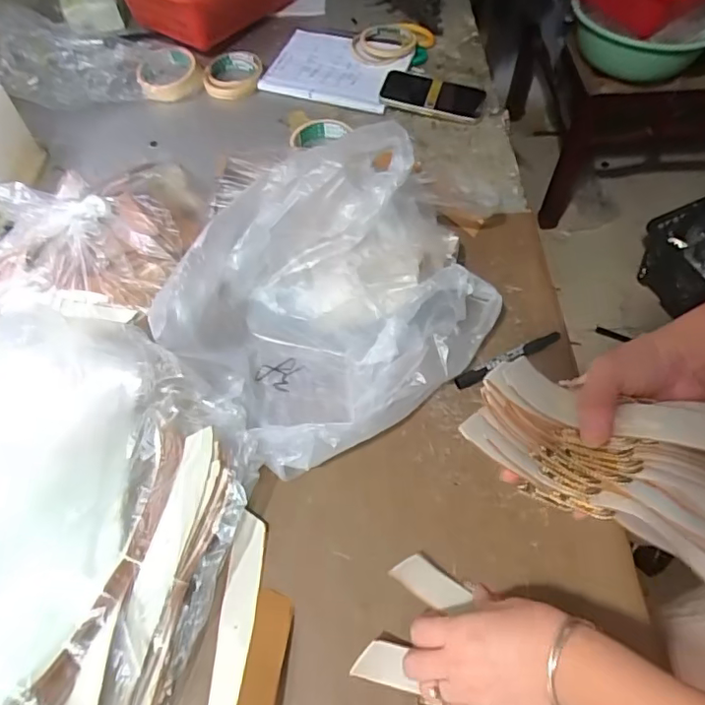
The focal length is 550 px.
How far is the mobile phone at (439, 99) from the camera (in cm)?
84.0
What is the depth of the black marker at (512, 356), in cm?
59.3
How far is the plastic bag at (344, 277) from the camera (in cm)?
55.8
